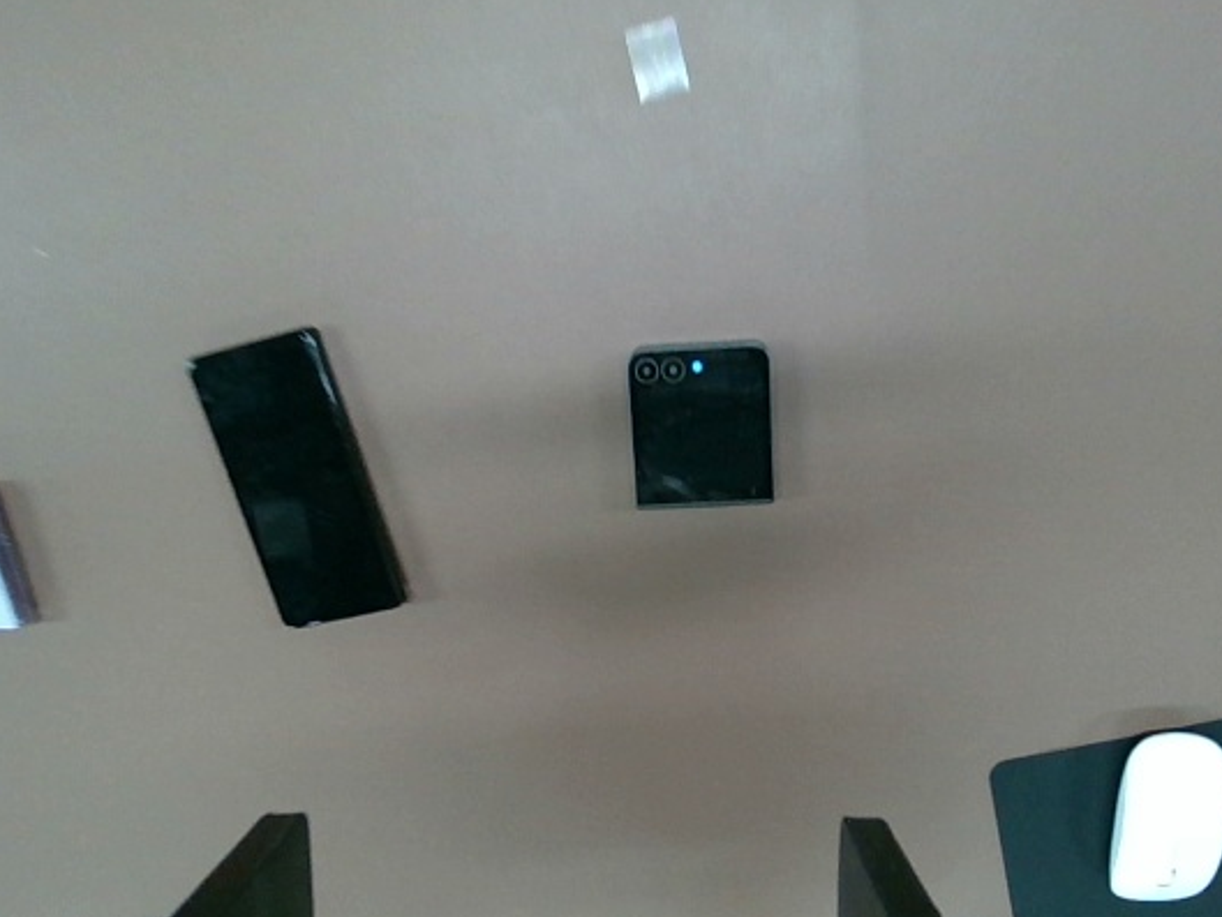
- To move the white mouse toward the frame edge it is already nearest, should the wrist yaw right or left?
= left
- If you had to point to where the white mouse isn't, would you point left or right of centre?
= left
